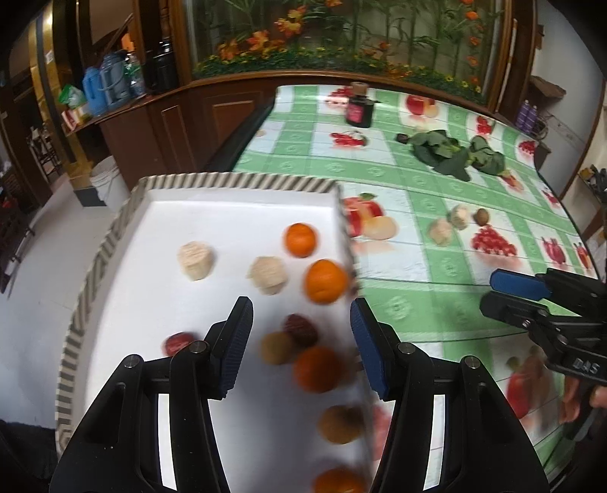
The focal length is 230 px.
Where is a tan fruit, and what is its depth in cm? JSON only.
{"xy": [277, 346], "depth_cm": 14.7}
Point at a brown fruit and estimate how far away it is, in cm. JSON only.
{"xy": [339, 424], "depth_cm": 11.2}
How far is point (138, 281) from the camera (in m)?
0.18
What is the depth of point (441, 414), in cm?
12.3
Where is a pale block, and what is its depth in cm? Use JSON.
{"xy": [267, 275], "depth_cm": 18.1}
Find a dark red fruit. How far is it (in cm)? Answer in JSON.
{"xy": [301, 330], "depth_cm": 15.8}
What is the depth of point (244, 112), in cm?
109.3
